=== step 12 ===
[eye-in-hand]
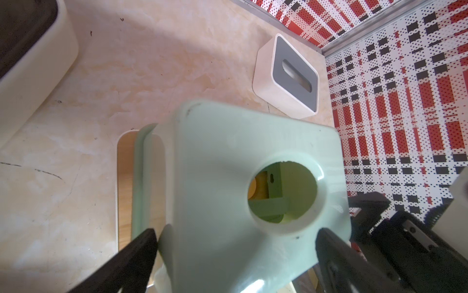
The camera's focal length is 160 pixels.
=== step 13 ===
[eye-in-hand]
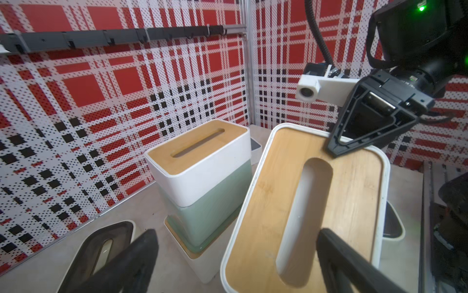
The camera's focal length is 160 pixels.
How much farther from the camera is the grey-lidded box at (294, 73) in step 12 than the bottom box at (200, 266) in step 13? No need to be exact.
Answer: 8 cm
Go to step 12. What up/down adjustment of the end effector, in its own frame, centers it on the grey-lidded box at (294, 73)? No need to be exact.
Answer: up 5 cm
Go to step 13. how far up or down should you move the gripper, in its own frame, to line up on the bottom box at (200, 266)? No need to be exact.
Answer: down 24 cm
